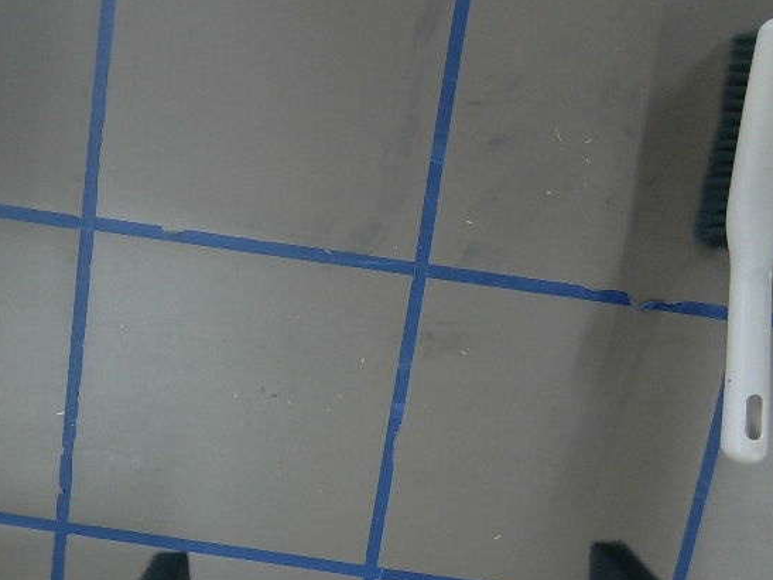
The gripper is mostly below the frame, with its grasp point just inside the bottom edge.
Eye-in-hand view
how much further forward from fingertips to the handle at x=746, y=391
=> 9.6 inches
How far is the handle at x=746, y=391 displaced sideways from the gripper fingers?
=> 9.3 inches to the right
